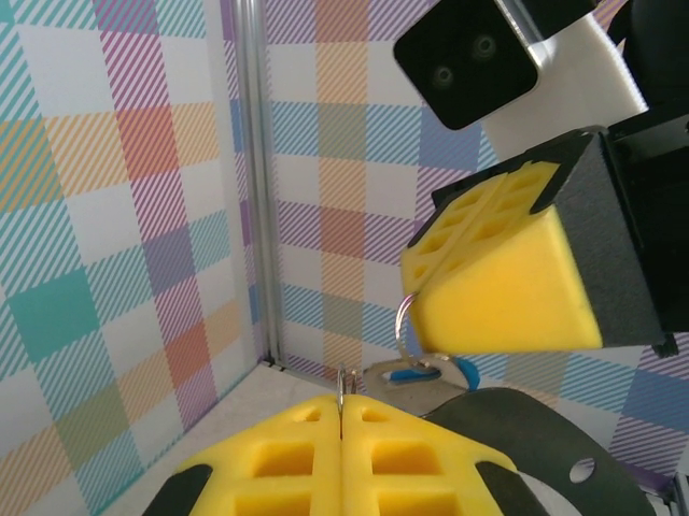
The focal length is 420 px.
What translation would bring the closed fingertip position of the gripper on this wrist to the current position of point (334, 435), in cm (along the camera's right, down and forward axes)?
(-0.2, -0.5, -2.1)

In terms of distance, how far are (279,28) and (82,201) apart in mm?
402

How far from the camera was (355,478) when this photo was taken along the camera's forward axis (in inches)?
2.38

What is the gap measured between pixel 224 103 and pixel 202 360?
44.2 centimetres

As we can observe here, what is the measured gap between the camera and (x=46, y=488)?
1.724ft

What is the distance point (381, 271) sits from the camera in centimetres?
75.2

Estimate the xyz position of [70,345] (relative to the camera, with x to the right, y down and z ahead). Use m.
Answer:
(-0.333, 0.107, 0.521)

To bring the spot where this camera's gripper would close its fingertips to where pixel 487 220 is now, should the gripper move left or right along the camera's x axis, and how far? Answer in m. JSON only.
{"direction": "right", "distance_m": 0.039}

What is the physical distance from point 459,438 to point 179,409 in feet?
2.440

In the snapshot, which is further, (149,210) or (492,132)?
(149,210)

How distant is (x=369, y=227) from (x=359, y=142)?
14.4 cm

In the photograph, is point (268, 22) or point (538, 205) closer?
point (538, 205)

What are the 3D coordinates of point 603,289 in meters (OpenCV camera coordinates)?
(0.063, 0.007, 0.100)

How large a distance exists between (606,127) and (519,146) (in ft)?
0.104

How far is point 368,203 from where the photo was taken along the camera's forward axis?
71.4 cm

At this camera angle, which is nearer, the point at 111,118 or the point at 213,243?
the point at 111,118

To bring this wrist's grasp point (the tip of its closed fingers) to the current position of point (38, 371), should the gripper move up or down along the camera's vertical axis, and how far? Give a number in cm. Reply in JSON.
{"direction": "down", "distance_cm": 9.6}

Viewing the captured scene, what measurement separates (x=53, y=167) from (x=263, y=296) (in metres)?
0.471

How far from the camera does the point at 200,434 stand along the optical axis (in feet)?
2.335

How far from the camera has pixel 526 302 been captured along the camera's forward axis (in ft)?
0.314

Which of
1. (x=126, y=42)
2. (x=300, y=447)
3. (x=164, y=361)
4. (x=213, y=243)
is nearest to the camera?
(x=300, y=447)

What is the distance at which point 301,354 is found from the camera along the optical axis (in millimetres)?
918

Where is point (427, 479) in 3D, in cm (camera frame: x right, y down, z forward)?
(1.3, 3.2, 6.0)

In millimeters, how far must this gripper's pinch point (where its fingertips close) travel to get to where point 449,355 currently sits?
30

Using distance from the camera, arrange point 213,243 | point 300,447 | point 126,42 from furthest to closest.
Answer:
point 213,243
point 126,42
point 300,447

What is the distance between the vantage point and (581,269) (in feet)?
0.317

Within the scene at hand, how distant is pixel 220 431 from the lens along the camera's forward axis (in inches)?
28.18
